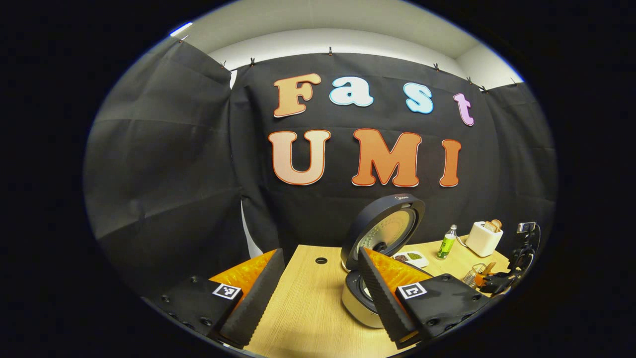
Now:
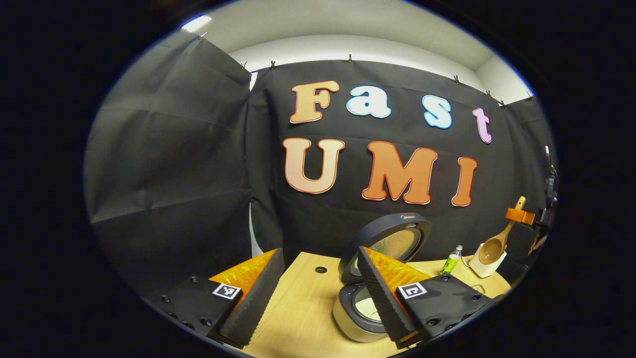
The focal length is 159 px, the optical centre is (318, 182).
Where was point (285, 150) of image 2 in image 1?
[272, 145]
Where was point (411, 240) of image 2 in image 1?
[406, 221]
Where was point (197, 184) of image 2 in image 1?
[188, 187]
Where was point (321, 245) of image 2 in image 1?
[318, 235]
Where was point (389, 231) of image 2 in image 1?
[385, 214]
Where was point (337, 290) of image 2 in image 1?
[342, 278]
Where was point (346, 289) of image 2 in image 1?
[351, 276]
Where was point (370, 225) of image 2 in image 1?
[366, 210]
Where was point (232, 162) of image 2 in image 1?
[220, 161]
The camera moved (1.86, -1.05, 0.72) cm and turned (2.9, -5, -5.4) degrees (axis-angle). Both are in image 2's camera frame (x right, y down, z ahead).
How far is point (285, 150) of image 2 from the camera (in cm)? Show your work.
Same point in image 1: (272, 145)
Lens distortion: too large to triangulate
Depth by eye ≈ 84.9 cm
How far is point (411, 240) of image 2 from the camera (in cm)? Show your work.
Same point in image 1: (406, 221)
Lens distortion: too large to triangulate
Depth by eye ≈ 34.0 cm
